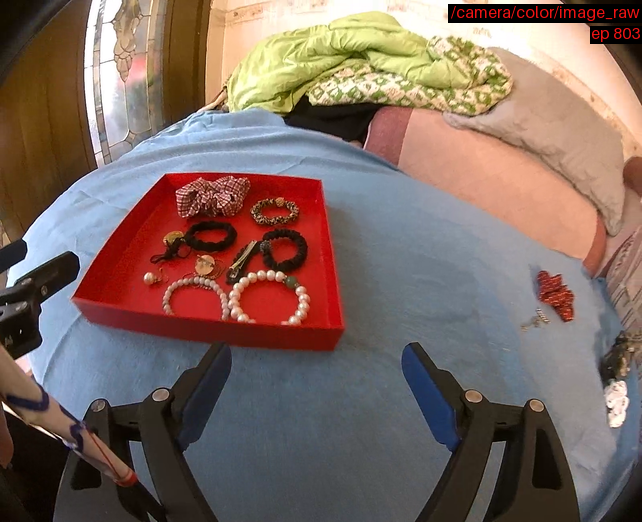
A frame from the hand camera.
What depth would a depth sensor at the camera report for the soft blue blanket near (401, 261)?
279 millimetres
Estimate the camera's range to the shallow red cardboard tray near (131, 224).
224 millimetres
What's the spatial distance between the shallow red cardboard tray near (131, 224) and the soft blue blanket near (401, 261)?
324 millimetres
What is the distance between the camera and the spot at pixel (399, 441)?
137 millimetres
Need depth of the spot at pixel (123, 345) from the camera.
150 millimetres
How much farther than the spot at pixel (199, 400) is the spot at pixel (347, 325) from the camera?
138 millimetres
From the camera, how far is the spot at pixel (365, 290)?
239 millimetres
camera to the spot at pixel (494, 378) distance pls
177 millimetres
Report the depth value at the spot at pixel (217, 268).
221 millimetres
